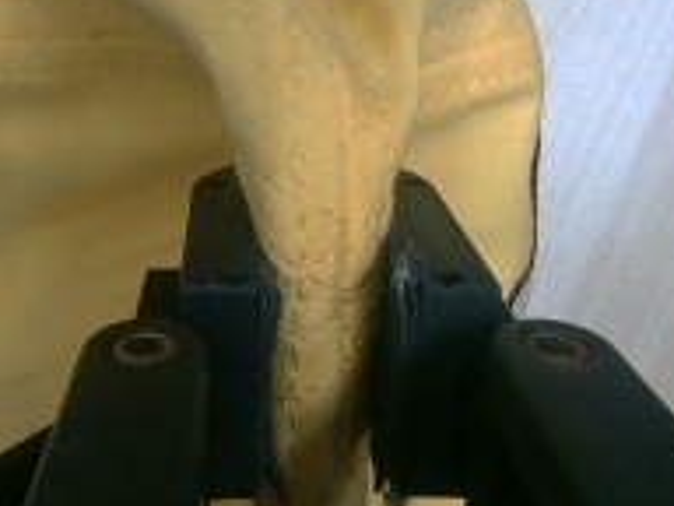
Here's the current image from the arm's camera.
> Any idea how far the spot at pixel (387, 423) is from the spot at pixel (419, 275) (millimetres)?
17
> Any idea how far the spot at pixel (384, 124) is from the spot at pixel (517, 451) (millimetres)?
40
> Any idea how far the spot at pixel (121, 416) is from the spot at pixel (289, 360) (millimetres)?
27
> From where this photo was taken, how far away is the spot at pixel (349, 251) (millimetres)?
88
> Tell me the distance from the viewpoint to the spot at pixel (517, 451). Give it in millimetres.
70
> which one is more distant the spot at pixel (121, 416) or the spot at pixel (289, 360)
spot at pixel (289, 360)
